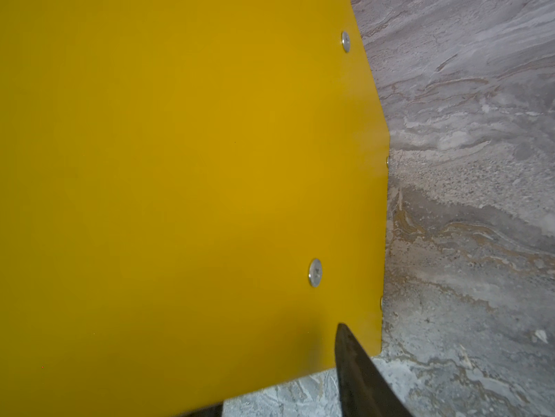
please estimate depth for the point at x=457, y=399
(Unit: metres)
Answer:
0.157 m
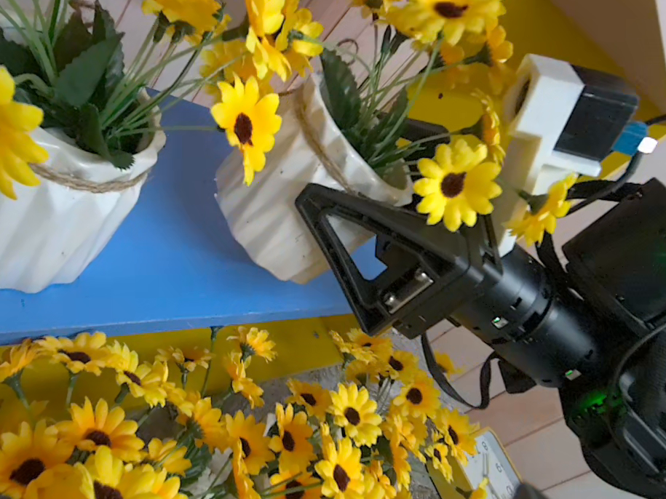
please estimate depth for the point at x=210, y=414
(Unit: metres)
Answer:
0.256 m
